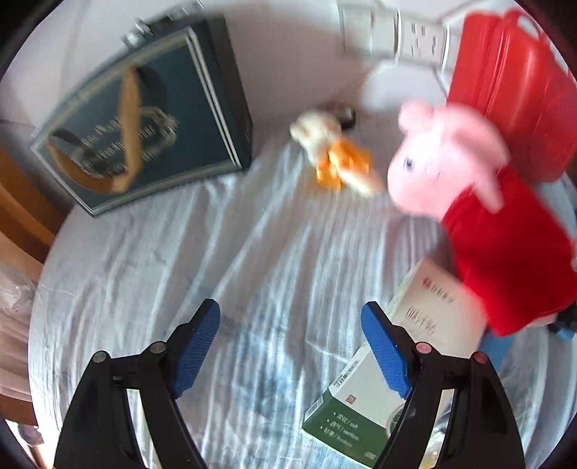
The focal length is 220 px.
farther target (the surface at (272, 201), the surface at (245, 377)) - The surface at (272, 201).
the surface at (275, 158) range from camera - 0.23 m.
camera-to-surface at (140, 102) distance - 0.13 m.
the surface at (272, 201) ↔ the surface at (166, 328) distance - 0.15 m.
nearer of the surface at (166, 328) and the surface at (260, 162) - The surface at (166, 328).
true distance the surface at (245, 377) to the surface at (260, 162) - 0.21 m.
